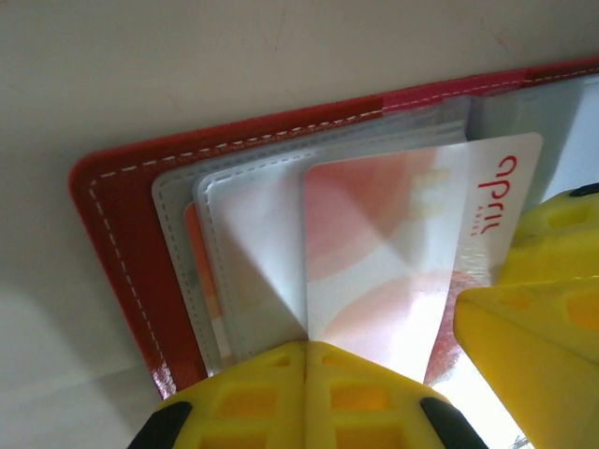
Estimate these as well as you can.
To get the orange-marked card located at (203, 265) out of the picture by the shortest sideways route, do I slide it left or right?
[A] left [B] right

A

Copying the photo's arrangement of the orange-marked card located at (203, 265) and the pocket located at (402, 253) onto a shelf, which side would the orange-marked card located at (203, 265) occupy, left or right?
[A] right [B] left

B

